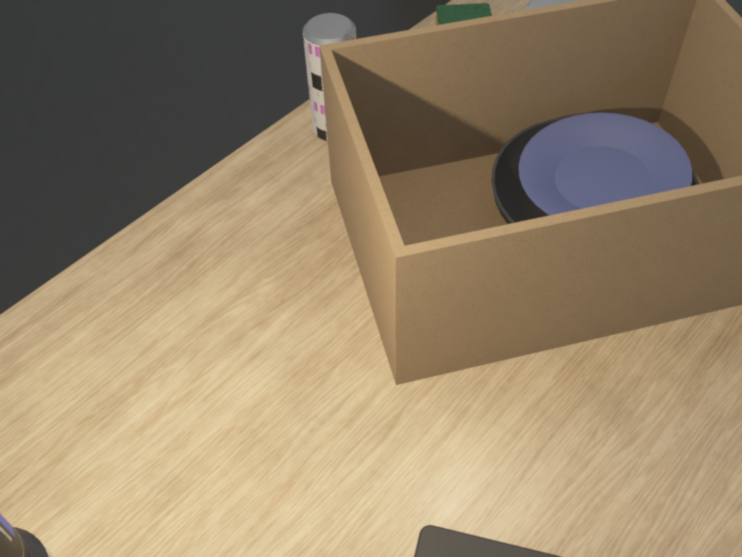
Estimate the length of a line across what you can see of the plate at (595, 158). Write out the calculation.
True span ~ 15.7 cm
Edge pixels: (520, 174), (677, 141)
Span in the image = sqrt((677 - 520)**2 + (174 - 141)**2) = 160 px
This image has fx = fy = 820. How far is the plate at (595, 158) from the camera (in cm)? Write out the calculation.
Depth = focal length * true span / span in the image = 820 * 15.7 / 160 = 80.5 cm
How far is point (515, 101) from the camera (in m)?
0.832
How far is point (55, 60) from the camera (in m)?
2.197
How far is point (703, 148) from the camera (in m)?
0.832
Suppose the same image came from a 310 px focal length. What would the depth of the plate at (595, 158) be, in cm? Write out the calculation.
Depth = focal length * true span / span in the image = 310 * 15.7 / 160 = 30.4 cm
